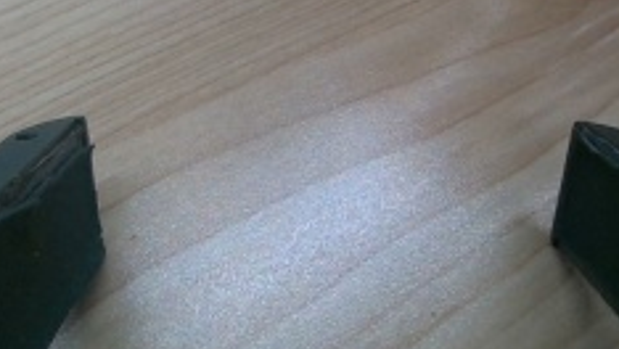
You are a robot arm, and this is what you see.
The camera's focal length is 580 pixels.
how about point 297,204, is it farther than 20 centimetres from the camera no
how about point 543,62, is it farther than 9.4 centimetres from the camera yes
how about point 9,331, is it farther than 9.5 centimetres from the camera no
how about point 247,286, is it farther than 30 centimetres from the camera no
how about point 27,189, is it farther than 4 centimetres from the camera yes
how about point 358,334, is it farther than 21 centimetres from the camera no
